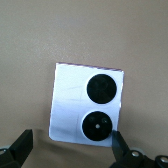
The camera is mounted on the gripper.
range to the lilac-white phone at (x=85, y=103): 15 cm
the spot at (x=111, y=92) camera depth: 15 cm
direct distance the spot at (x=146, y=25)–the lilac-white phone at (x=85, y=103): 12 cm
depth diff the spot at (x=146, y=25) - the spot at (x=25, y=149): 4 cm
